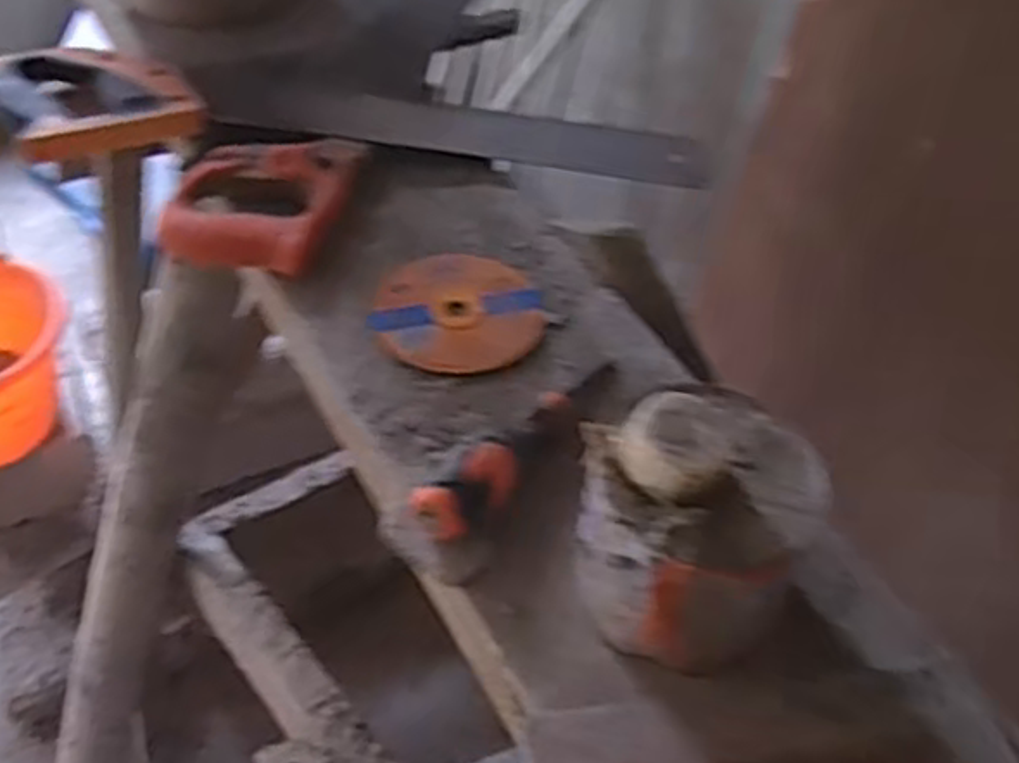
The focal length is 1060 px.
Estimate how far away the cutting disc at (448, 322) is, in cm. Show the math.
Edges: (368, 320), (549, 320)
True size parallel to the image plane ~ 11.0 cm
Size in pixels = 549 - 368 = 181 px
Distance from the camera = focal length * true size / size in pixels = 1060 * 11.0 / 181 = 64.4 cm
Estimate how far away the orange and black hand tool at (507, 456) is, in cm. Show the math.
Edges: (427, 535), (607, 360)
True size parallel to the image plane ~ 13.0 cm
Size in pixels = sqrt((607 - 427)**2 + (535 - 360)**2) = 251 px
Distance from the camera = focal length * true size / size in pixels = 1060 * 13.0 / 251 = 54.9 cm
